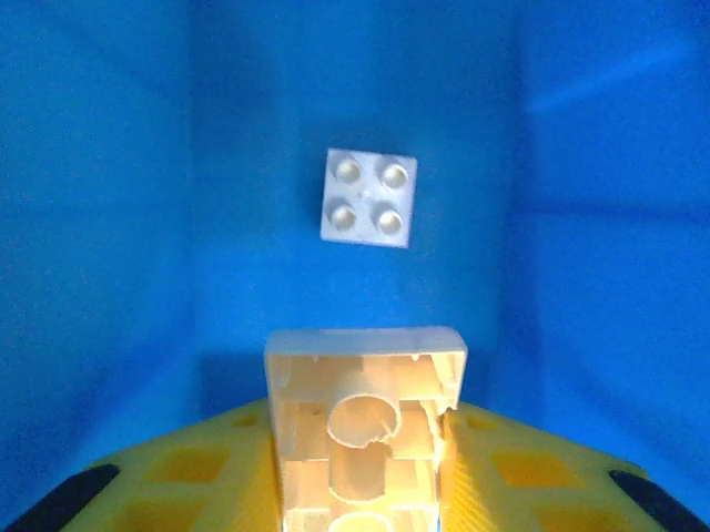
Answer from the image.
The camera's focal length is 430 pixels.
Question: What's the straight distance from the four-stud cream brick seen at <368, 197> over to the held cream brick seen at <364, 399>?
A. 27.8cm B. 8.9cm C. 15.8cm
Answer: B

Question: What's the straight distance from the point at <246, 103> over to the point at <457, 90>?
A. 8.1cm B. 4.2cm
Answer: A

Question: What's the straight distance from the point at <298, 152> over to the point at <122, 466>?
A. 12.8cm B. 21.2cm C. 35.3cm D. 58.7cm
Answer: A

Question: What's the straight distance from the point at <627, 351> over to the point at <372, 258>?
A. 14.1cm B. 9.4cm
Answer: B

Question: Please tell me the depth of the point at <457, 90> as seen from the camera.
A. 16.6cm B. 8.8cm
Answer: A

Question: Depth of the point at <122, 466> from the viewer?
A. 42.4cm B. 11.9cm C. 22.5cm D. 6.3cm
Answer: D

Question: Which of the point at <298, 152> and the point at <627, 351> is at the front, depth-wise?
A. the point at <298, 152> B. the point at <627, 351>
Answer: B

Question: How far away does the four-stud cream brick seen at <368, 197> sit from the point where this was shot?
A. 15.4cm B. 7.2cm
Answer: A

